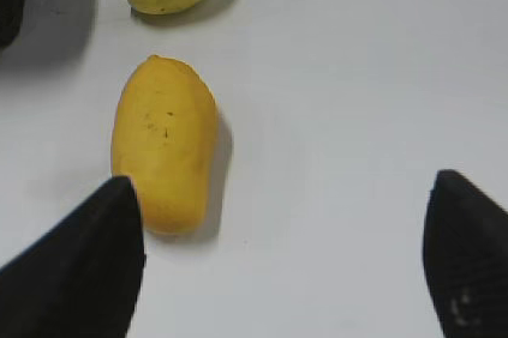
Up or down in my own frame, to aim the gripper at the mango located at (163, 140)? down
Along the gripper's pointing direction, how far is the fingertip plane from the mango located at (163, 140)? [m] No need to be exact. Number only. 0.20
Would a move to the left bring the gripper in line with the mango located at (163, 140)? Yes
